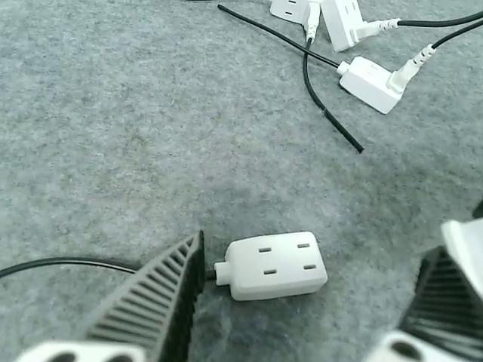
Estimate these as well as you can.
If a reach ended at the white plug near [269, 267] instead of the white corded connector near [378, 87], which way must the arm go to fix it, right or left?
right

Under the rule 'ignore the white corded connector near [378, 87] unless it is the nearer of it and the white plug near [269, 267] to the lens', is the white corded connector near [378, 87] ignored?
yes

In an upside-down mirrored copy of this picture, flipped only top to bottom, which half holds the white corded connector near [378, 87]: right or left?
right

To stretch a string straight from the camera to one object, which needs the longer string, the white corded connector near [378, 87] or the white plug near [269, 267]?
the white corded connector

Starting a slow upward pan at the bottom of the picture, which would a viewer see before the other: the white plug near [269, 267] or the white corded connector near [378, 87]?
the white plug

